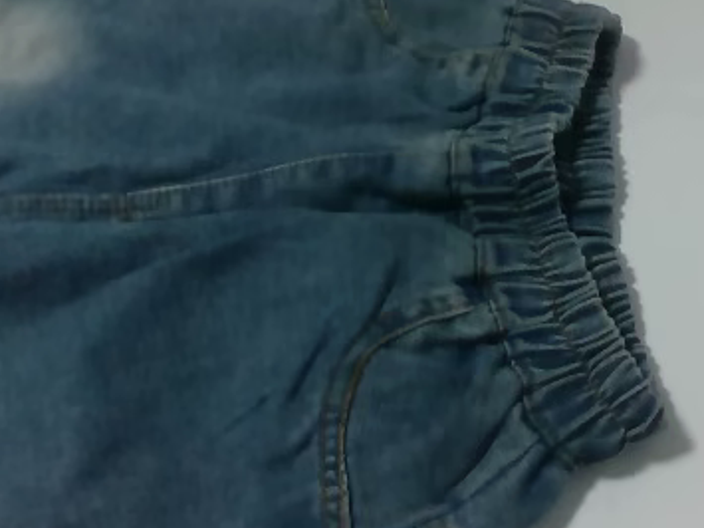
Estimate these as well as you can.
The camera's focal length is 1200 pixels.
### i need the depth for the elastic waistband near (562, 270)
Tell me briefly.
The depth of the elastic waistband near (562, 270) is 17.8 inches.

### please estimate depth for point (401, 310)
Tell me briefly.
Along the camera's viewing axis, point (401, 310) is 17.2 inches out.

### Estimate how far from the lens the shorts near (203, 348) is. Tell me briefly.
The estimated depth of the shorts near (203, 348) from the camera is 17.7 inches.

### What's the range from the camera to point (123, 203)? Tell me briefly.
The distance from the camera to point (123, 203) is 19.8 inches.

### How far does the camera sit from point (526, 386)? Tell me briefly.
Along the camera's viewing axis, point (526, 386) is 16.6 inches out.

